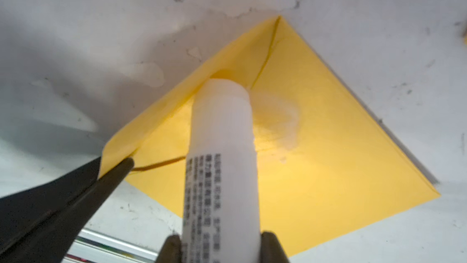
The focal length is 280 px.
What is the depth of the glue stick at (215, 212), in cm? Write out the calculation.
Actual size ≈ 2.3 cm
Opposite edges: (183, 212), (258, 212)
Size in the image = 258 − 183 = 75 px
Distance = focal length × actual size ÷ size in the image = 280 × 2.3 ÷ 75 = 8.6 cm
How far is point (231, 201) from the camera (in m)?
0.083
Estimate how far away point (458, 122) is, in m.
0.108
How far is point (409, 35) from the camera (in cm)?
9.2
